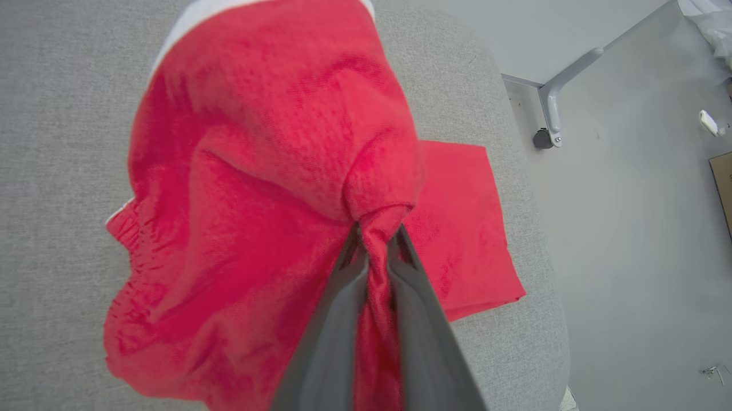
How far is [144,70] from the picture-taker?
20.1 cm

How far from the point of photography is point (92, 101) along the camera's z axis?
18.2cm

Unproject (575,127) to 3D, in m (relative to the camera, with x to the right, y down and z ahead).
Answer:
(0.728, -0.268, 0.961)

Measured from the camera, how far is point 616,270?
0.858 meters

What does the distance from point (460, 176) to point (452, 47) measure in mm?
194

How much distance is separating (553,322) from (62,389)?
0.378 meters

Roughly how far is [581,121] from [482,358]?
42.07 inches

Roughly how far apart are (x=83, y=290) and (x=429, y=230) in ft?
0.739

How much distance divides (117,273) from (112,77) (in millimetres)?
137

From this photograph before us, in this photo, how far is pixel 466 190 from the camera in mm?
254

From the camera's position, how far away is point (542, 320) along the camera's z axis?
271 millimetres

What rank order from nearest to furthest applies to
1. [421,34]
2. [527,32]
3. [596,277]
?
1. [421,34]
2. [527,32]
3. [596,277]

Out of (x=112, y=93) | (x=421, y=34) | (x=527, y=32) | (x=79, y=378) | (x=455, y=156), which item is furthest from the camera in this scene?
(x=527, y=32)

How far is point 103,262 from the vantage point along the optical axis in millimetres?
163

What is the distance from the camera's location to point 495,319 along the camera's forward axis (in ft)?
0.831

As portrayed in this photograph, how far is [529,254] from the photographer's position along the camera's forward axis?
0.286 metres

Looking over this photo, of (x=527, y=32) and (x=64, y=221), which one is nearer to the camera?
(x=64, y=221)

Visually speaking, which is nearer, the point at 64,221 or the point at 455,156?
the point at 64,221

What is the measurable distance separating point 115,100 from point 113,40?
53 millimetres

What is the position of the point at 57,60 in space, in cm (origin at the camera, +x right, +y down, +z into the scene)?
(-21.3, -10.0, 18.2)

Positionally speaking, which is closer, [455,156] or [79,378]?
[79,378]

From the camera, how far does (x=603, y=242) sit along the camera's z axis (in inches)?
34.20

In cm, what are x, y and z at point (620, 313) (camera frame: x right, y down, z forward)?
(77.0, 33.1, 82.3)
